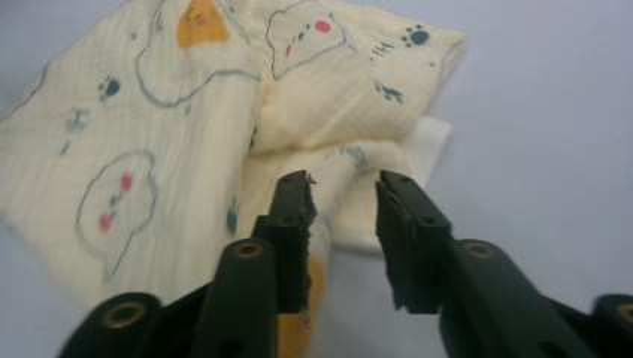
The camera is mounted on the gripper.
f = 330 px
### Estimate the distance from the camera to the spot at pixel (x=394, y=316).
13.4 cm

### Which is further off, the spot at pixel (x=241, y=306) or the spot at pixel (x=612, y=109)?
the spot at pixel (x=612, y=109)

### How far from the camera would you say the spot at pixel (x=41, y=30) is?
24.7 cm

### Identify the one closer to the camera: the spot at pixel (x=599, y=88) or the spot at pixel (x=66, y=293).
the spot at pixel (x=66, y=293)

### Give the depth of the spot at pixel (x=445, y=154) relative to the camera.
16.7 cm

### In the actual world, the spot at pixel (x=599, y=88) is how far from the spot at pixel (x=241, y=306)?
22.1 cm

